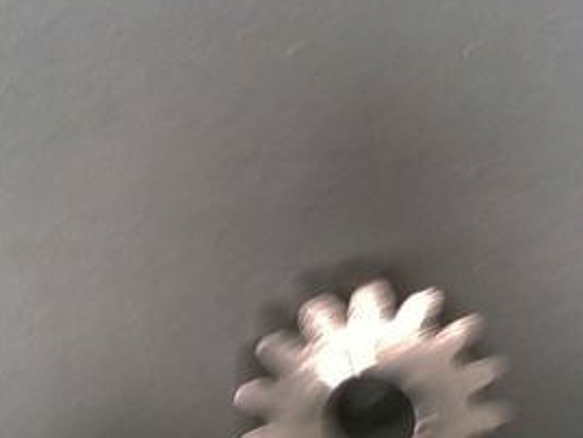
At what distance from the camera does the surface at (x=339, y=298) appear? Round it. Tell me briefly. About 15 centimetres from the camera.
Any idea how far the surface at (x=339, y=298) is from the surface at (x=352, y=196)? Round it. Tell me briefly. About 2 centimetres apart.
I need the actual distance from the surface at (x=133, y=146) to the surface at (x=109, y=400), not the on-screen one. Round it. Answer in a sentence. The distance is about 5 centimetres.
